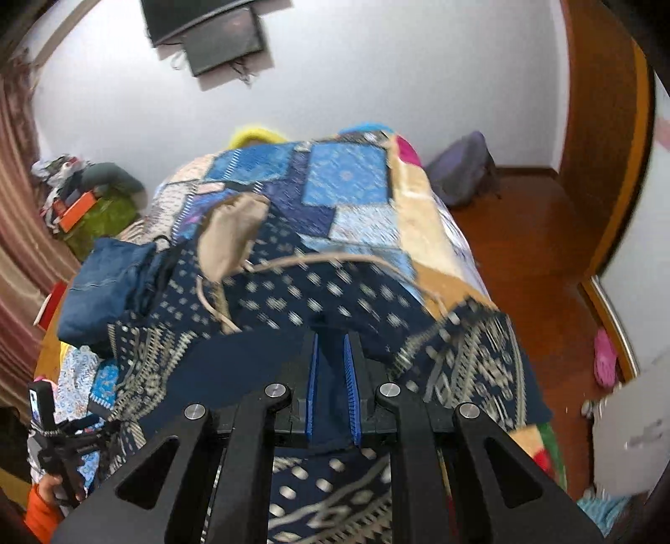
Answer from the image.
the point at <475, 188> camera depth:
1145 millimeters
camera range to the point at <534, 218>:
1086 millimeters
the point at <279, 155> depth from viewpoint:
619 millimeters
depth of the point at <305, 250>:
283 millimeters
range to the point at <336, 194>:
572 millimeters
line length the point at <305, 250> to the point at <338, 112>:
1224 millimeters
